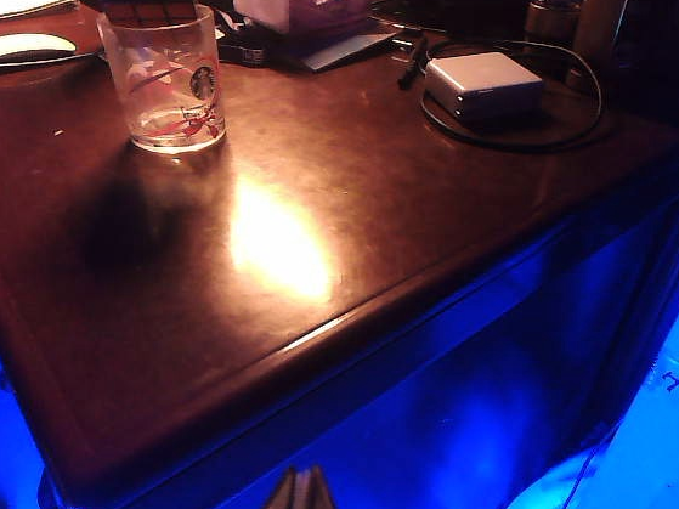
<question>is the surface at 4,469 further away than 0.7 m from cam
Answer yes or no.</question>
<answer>yes</answer>
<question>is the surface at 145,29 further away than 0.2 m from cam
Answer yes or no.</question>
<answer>yes</answer>
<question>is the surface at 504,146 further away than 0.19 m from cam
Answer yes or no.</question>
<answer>yes</answer>
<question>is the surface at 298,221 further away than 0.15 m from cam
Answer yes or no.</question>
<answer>yes</answer>
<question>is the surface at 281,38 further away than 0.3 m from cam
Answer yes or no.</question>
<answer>yes</answer>
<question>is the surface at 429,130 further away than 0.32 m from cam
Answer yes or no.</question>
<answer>yes</answer>
